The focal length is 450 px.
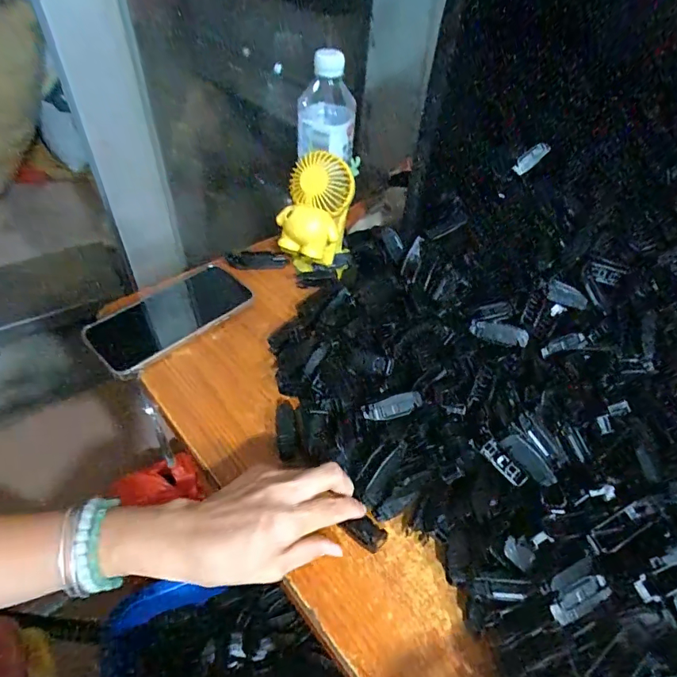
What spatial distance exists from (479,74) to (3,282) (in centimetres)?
148.5

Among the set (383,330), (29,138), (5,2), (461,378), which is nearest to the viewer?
(461,378)

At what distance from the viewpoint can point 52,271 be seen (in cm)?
132.9

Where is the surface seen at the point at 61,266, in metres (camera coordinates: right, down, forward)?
(-0.824, -0.213, 1.325)

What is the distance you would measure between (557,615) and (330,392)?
22.2 cm

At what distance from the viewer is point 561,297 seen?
44.4 centimetres

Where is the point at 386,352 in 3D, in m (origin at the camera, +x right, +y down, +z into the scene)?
(0.042, 0.012, 0.391)

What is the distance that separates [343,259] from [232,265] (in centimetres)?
13.7

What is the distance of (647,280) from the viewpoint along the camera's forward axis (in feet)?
1.494

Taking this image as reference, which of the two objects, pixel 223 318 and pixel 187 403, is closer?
pixel 187 403

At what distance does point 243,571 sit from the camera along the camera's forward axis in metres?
0.283

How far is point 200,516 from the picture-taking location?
0.298m

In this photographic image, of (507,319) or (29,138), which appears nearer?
(507,319)

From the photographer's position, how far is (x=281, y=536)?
28.5 centimetres

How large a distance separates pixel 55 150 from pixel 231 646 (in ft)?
5.708

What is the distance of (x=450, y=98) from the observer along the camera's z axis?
0.443 metres

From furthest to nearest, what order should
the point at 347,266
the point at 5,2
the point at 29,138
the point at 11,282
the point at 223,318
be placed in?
the point at 29,138 > the point at 11,282 > the point at 5,2 > the point at 347,266 > the point at 223,318

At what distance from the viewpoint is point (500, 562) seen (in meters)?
0.308

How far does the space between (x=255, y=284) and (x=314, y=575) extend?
1.084 feet

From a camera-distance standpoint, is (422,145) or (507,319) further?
(422,145)

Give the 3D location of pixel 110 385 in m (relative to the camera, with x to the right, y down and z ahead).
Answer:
(-0.582, 0.120, 1.137)

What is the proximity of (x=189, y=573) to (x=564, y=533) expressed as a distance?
0.257m

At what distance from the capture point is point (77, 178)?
1.720 meters
